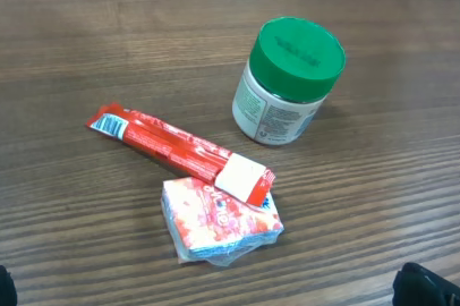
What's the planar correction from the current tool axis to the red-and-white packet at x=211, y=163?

right by 0.2 inches, down by 1.8 inches

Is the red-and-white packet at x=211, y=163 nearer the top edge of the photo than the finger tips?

yes

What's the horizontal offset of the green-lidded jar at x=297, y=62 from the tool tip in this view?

right by 2.5 inches

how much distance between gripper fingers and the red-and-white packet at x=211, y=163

6.4 inches

